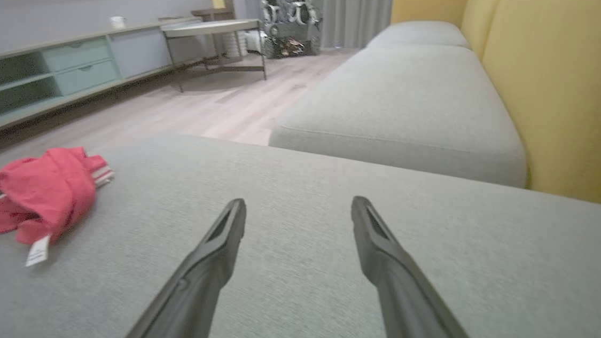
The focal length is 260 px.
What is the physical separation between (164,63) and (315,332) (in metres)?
2.758

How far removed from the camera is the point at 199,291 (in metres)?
0.067

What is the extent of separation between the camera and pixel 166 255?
0.262 m

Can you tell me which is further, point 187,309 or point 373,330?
point 373,330

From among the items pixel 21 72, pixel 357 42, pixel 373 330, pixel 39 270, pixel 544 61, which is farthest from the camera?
pixel 357 42

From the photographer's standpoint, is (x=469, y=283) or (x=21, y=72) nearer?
(x=469, y=283)

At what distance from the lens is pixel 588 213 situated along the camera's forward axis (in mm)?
289

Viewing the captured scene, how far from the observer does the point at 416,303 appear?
6.3 centimetres

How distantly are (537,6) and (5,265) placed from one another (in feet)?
3.842

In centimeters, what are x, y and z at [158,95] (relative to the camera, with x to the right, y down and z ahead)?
(-118.9, -61.8, 220.7)

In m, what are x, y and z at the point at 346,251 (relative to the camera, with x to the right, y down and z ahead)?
(0.045, 0.080, 0.250)

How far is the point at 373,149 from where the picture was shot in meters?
0.566

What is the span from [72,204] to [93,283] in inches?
4.64

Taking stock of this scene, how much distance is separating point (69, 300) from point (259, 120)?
4.711 feet

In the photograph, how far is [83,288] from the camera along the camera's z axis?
23.9 cm

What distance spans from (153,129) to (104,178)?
134.8 cm

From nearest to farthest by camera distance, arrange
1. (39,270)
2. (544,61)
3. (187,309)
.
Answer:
(187,309) → (39,270) → (544,61)

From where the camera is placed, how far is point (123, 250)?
0.898ft

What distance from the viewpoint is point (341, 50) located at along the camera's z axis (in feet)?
11.254

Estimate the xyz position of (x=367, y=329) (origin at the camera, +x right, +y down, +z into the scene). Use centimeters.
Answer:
(5.0, 12.0, 18.9)

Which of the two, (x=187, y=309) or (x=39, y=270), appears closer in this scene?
(x=187, y=309)

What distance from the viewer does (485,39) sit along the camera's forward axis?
1.273 metres

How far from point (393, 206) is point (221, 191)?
22.0 cm
